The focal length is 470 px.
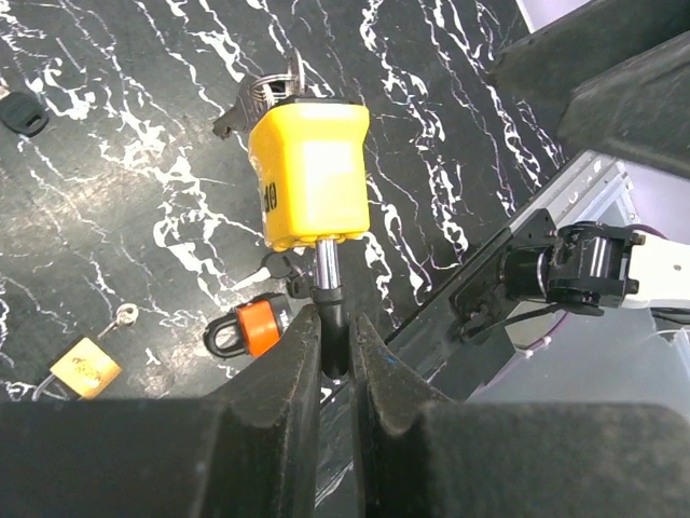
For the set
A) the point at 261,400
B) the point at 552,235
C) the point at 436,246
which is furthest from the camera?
the point at 552,235

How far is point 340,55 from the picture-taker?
1.512 ft

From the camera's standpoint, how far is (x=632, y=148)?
12.1 centimetres

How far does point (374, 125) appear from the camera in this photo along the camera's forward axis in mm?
479

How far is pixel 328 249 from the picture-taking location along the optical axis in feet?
0.41

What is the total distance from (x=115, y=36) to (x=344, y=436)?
397 mm

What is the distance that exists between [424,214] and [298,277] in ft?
0.54

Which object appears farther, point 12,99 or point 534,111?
point 534,111

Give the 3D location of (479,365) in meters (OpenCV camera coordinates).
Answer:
(0.155, 0.123, 0.538)

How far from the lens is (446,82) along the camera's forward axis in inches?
20.92

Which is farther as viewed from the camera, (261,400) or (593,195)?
(593,195)

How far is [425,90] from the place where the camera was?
0.52m

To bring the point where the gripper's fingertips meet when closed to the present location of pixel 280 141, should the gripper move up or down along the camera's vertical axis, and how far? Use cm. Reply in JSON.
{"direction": "up", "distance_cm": 4.9}

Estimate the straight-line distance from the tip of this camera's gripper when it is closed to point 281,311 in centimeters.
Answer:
25.9

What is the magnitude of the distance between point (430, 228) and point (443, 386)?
6.84 inches

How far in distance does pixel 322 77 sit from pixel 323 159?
362 millimetres

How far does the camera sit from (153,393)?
0.36m

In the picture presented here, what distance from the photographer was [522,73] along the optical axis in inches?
6.37

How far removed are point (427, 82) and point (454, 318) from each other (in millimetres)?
264

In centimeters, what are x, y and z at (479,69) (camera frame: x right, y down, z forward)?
(16.1, -22.7, 55.9)

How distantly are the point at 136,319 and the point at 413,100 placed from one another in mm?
353

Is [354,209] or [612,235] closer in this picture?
[354,209]

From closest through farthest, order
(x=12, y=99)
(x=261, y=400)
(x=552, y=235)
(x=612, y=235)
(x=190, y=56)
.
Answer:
(x=261, y=400)
(x=12, y=99)
(x=190, y=56)
(x=612, y=235)
(x=552, y=235)

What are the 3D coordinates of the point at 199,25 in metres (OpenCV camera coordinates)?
(-0.122, -0.197, 0.392)

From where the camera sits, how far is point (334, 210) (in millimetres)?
122

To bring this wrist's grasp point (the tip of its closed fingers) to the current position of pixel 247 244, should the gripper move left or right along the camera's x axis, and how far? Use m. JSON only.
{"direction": "left", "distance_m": 0.081}

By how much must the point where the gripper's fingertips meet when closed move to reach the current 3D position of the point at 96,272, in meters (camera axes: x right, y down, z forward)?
(-0.182, -0.009, 0.196)
